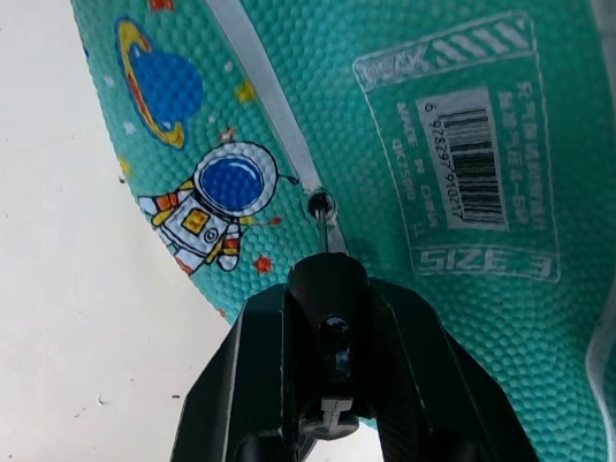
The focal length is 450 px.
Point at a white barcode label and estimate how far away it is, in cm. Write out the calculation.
Position in the image: (456, 118)
Edge pixels: (436, 169), (498, 157)
Span in the image = √((498 − 436)² + (169 − 157)²) = 63 px
Physical span ≈ 1.1 cm
Distance = focal length × physical span / span in the image = 450 × 1.1 / 63 = 7.9 cm
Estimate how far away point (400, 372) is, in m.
0.070
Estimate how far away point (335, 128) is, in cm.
9.5
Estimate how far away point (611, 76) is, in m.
0.065
